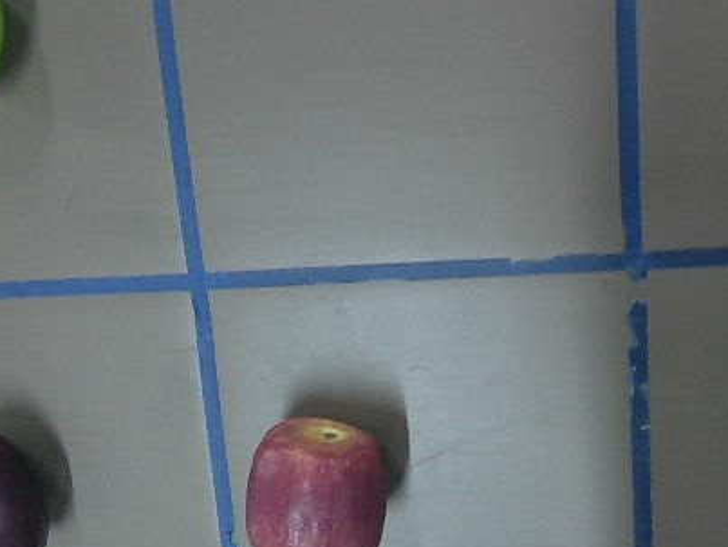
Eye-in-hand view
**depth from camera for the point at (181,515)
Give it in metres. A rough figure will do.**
Maybe 0.50 m.

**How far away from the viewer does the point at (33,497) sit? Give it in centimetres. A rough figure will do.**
49 cm, roughly.

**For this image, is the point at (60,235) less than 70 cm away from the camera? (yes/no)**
Yes.

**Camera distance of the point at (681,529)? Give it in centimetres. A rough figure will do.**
Around 44 cm.

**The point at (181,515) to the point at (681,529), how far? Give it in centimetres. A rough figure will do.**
About 29 cm apart.

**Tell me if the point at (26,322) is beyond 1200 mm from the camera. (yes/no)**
No.

